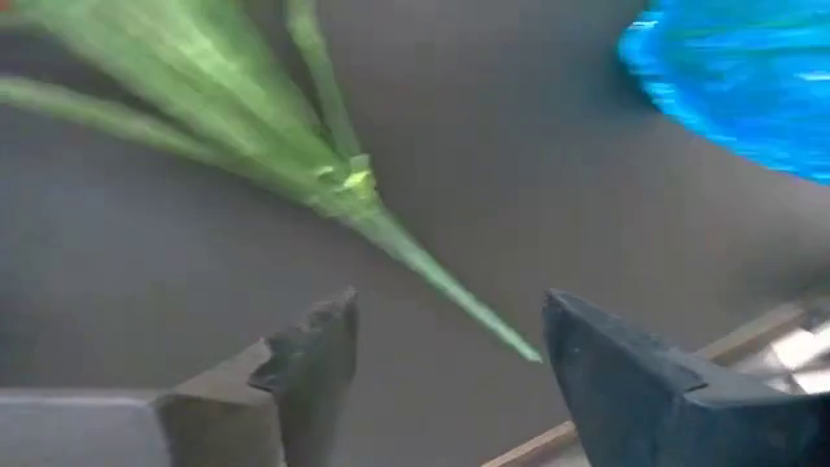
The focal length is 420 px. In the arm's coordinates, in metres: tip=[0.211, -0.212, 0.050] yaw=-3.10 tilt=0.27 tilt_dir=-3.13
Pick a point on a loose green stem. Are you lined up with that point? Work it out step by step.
Loose green stem: pixel (428, 273)
Spot straight below the gripper: (398, 228)
Gap right in the image ≈ 0.012 m
Gap up in the image ≈ -0.021 m
Image right, in the arm's axes = (cos(yaw), sin(yaw)) = (cos(-3.10), sin(-3.10)) = (-0.999, -0.042)
Image up, in the arm's axes = (-sin(yaw), cos(yaw)) = (0.042, -0.999)
Move = gap right * image right + gap up * image up = 0.012 * (-0.999, -0.042) + (-0.021) * (0.042, -0.999) = (-0.013, 0.020) m
New position = tip + move = (0.211, -0.212) + (-0.013, 0.020) = (0.198, -0.192) m
Length of the move = sqrt((-0.013)^2 + 0.020^2) = 0.024 m
Lined up (within 0.02 m)? 0.024 >= 0.02, so no
